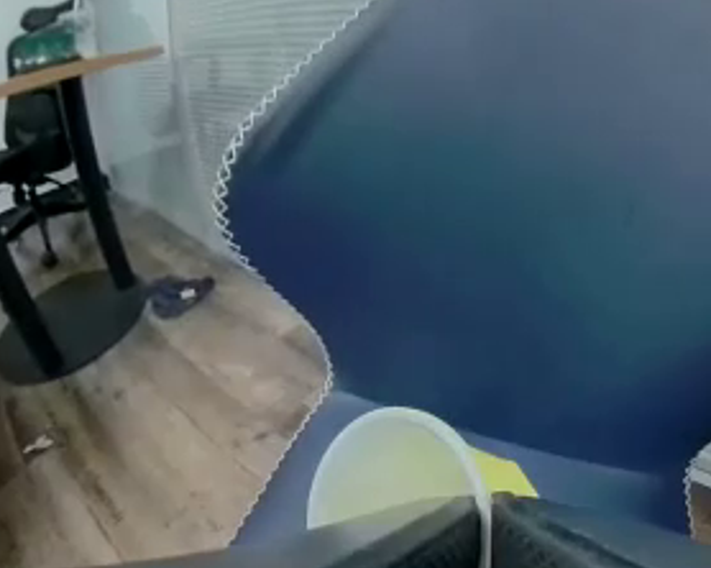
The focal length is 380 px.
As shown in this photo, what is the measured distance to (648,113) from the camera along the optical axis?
182 millimetres

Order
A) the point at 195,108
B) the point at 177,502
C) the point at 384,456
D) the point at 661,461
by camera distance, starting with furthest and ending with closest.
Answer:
the point at 195,108 > the point at 177,502 > the point at 661,461 > the point at 384,456

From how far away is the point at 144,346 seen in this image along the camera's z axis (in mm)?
1205

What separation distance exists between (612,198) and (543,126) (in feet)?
0.209

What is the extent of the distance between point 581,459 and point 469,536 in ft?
0.947

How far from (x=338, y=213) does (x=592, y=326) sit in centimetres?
20.0

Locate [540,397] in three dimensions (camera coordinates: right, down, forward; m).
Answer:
(0.149, 0.096, 0.288)

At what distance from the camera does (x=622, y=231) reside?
207 millimetres

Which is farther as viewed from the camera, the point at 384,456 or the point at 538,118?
the point at 538,118

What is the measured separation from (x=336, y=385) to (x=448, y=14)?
1.136 feet

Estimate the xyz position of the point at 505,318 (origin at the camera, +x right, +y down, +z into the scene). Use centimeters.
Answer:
(10.9, 2.5, 27.1)

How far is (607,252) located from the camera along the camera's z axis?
0.708ft

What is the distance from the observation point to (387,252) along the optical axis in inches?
11.32

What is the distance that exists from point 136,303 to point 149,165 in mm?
743

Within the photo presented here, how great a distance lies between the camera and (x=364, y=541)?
0.076 meters

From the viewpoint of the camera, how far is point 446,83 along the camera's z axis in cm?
23.4

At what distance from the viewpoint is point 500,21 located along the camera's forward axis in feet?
0.703

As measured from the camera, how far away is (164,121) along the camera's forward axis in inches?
59.50

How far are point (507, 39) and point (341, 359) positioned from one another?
30.0cm

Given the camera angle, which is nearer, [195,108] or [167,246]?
[195,108]

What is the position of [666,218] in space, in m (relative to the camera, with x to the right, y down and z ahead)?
(0.189, -0.045, 0.189)

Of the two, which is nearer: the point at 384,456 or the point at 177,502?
the point at 384,456

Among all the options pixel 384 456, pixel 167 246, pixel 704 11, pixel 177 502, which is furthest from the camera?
pixel 167 246
